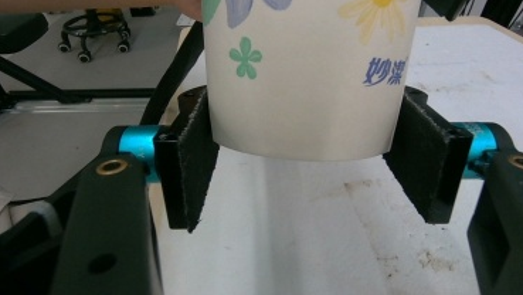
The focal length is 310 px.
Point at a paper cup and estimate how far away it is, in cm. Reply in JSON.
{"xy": [311, 16], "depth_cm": 6.6}
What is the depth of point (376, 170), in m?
0.256
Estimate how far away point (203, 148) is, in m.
0.089
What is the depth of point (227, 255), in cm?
19.6
